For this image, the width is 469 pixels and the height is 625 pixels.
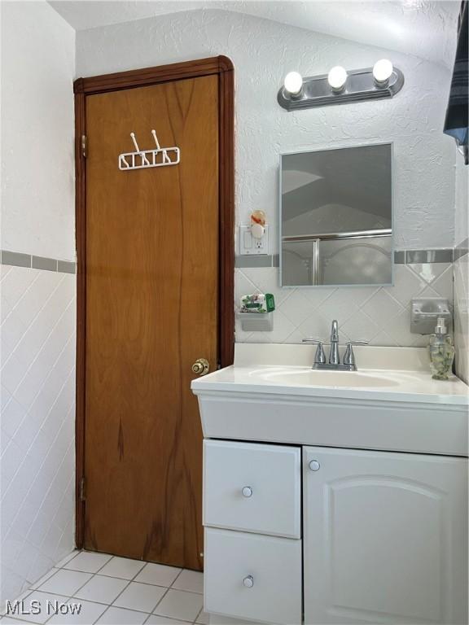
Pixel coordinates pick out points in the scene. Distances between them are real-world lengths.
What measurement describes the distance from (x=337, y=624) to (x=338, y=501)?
36 cm

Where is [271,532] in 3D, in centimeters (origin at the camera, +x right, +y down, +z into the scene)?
(11, 66, 130)

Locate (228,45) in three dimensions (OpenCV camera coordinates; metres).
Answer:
(-0.03, -1.11, 1.83)

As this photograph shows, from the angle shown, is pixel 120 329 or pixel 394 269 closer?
pixel 394 269

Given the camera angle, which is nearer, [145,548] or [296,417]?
[296,417]

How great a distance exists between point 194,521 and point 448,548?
101 centimetres

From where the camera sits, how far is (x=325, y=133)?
172 centimetres

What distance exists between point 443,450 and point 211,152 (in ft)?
4.55

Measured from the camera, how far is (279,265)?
5.78ft

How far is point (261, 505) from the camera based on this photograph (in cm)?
131

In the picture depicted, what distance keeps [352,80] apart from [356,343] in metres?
1.00

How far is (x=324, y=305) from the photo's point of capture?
171 cm

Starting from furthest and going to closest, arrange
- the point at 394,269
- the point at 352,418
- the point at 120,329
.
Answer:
the point at 120,329
the point at 394,269
the point at 352,418

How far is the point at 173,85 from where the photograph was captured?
187 centimetres

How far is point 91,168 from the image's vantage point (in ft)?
6.49

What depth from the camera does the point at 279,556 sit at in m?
1.30

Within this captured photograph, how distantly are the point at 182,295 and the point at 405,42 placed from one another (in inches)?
49.3

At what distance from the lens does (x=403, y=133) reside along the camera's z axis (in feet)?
5.36

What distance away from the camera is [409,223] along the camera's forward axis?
5.32ft

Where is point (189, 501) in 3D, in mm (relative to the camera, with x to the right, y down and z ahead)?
(-189, 791, 1827)

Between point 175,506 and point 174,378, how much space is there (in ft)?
1.76

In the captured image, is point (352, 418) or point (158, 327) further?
point (158, 327)

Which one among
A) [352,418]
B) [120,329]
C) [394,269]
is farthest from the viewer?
[120,329]
